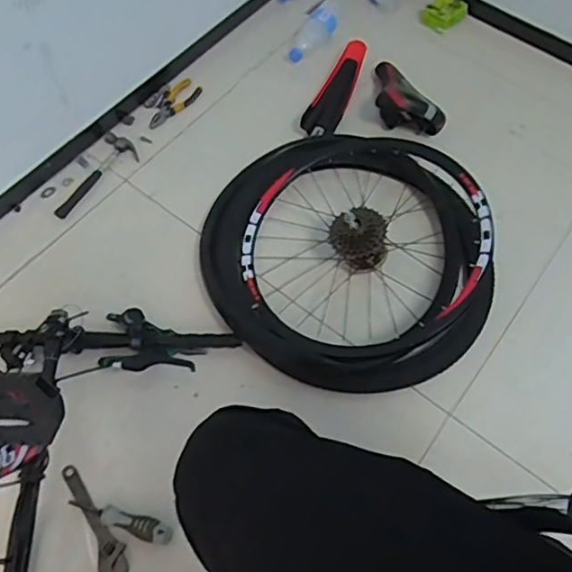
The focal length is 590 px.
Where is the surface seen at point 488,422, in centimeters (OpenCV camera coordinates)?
(35.5, 24.0, 105.7)

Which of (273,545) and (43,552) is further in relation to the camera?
(43,552)

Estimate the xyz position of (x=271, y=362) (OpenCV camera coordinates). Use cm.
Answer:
(-2.6, 13.4, 104.9)

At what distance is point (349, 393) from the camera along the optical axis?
1045 mm

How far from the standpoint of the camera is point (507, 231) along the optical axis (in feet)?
4.483

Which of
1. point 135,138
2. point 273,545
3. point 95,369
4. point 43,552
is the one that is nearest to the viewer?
point 273,545

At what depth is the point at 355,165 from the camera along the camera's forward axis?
4.027 ft

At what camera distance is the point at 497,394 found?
109.3 centimetres

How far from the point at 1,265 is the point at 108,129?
0.372 metres

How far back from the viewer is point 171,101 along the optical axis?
51.72 inches

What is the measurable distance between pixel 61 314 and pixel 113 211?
0.942ft

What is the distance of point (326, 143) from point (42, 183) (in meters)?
0.595

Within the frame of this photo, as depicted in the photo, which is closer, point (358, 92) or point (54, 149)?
point (54, 149)

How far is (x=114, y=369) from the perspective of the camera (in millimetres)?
1027

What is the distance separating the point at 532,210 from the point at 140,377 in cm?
92.1

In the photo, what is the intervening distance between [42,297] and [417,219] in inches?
28.14

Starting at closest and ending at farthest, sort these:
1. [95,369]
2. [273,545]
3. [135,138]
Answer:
[273,545], [95,369], [135,138]

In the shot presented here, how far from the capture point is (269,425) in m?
0.546

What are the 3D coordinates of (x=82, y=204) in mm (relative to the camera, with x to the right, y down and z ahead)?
(-414, -165, 1189)

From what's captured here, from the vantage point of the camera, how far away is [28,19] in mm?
1034

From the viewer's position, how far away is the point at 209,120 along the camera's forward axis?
51.53 inches

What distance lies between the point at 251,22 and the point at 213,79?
0.202 meters
